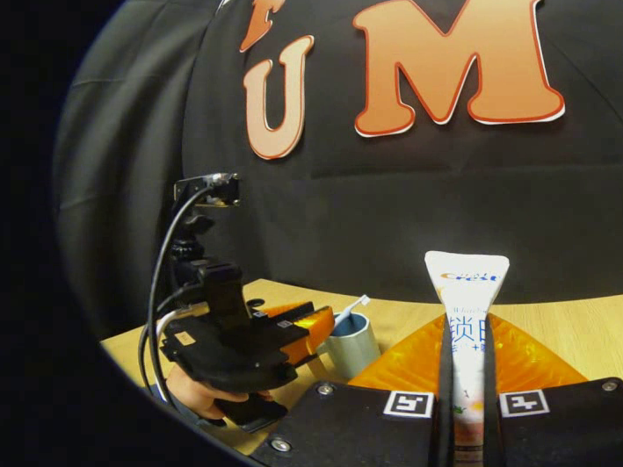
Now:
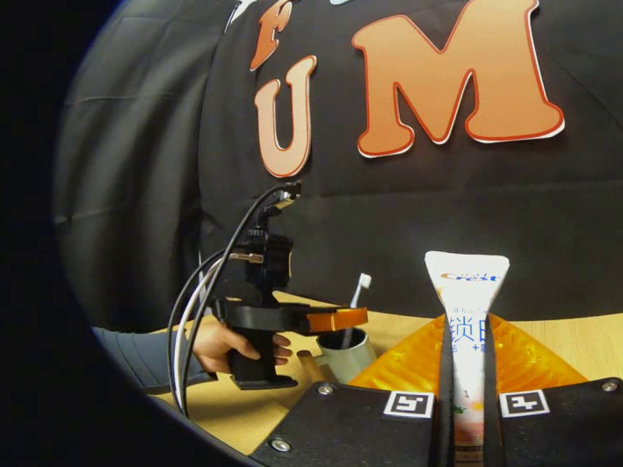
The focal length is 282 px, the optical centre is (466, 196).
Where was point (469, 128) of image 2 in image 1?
[471, 109]
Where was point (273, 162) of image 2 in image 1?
[261, 143]
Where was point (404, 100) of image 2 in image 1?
[406, 80]
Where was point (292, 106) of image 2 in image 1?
[285, 86]
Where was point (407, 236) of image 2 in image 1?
[404, 216]
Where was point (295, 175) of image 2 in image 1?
[285, 156]
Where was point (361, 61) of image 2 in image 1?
[362, 41]
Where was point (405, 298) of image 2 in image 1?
[400, 281]
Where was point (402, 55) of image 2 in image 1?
[405, 37]
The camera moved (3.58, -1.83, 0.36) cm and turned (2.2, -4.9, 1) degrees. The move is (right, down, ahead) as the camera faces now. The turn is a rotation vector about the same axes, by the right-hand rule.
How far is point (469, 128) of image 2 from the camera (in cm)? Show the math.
In image 1: (471, 109)
Lens distortion: too large to triangulate
Estimated depth ≈ 41.1 cm
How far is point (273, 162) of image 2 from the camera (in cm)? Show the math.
In image 1: (261, 143)
Lens distortion: too large to triangulate
Estimated depth ≈ 57.9 cm
